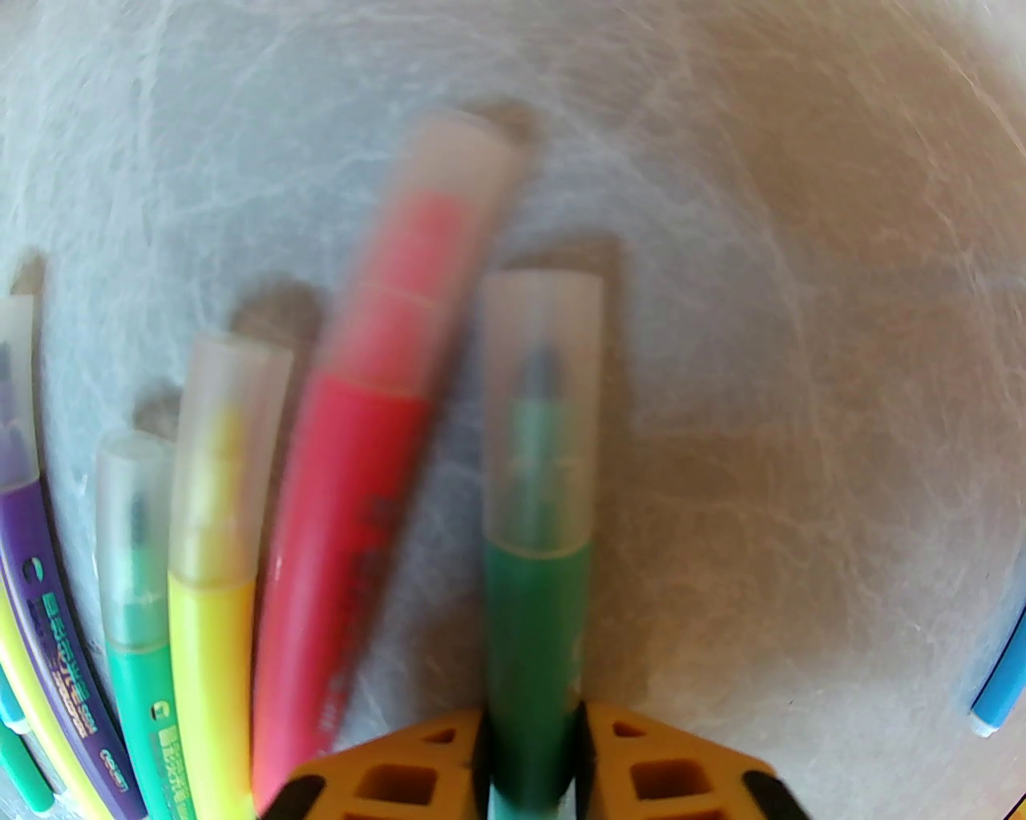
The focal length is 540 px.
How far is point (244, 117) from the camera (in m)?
0.064
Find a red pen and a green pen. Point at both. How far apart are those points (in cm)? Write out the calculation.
Red pen: at (365, 416), depth ~ 7.0 cm
Green pen: at (543, 317), depth ~ 6.7 cm
Offset in the image plane ~ 2.7 cm
Depth offset = 7.0 - 6.7 = 0.3 cm
Distance = sqrt(offset in the image plane**2 + depth offset**2) = sqrt(2.7**2 + 0.3**2) = 2.7 cm
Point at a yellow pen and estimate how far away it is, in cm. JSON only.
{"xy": [236, 383], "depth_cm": 7.1}
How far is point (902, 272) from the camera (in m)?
0.079
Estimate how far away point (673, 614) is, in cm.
8.8
